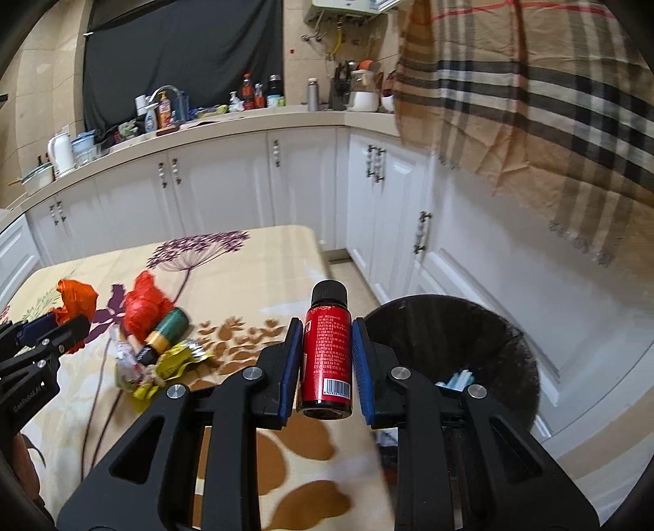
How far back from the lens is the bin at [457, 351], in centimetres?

Around 37.4 cm

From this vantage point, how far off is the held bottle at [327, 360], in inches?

Around 3.8 in

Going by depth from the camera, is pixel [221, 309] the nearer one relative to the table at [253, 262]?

Yes

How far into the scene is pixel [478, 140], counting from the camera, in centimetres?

Around 31.5 cm

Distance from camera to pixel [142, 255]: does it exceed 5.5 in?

Yes

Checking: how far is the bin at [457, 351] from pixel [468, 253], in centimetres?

Around 21.5 cm

